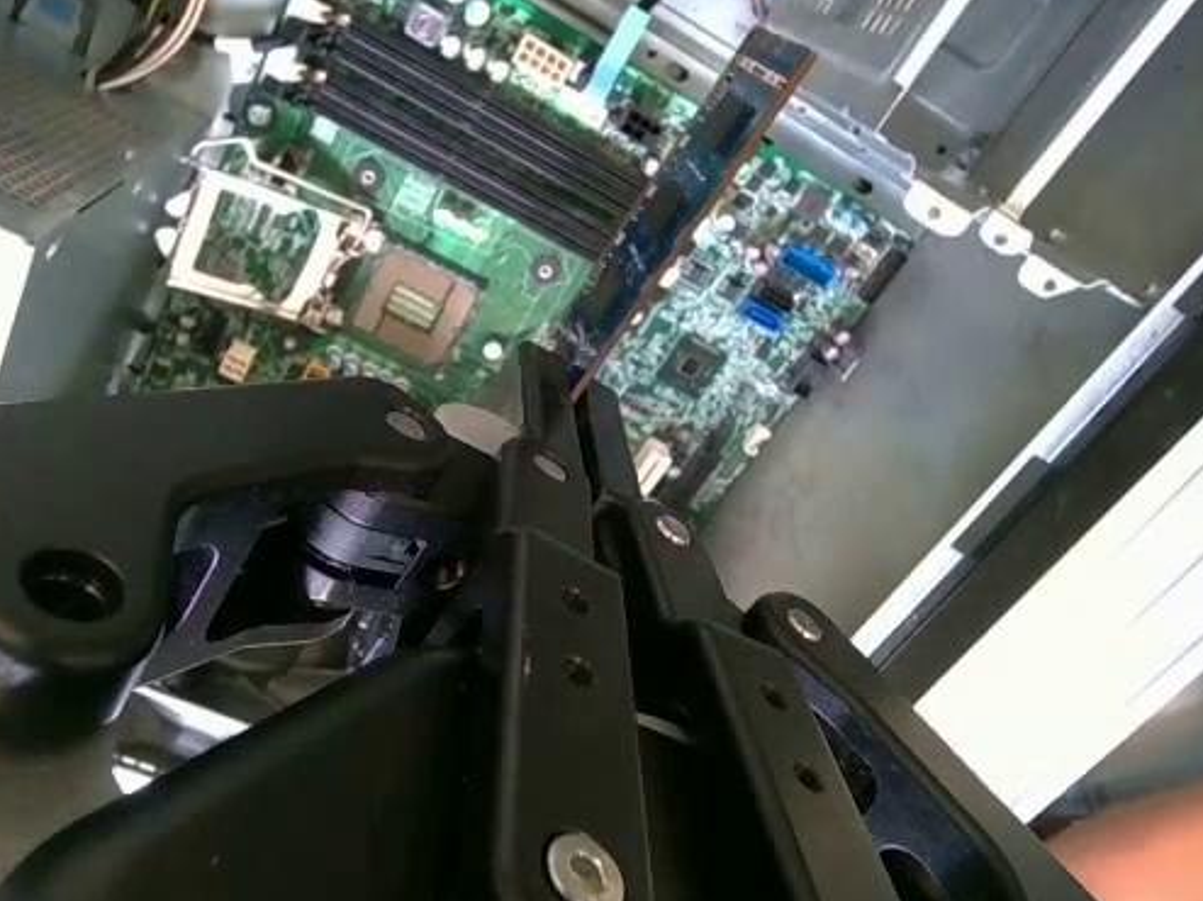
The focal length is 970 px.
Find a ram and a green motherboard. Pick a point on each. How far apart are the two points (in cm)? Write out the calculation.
Ram: pixel (704, 178), depth ≈ 14.2 cm
Green motherboard: pixel (476, 273), depth ≈ 37.3 cm
Gap across the image ≈ 5.1 cm
Depth gap = 37.3 - 14.2 = 23.1 cm
Straight-line distance = sqrt(gap across the image^2 + depth gap^2) = sqrt(5.1^2 + 23.1^2) = 23.7 cm
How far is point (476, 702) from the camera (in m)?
0.08
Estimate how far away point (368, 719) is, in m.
0.07
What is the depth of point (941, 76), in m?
0.35
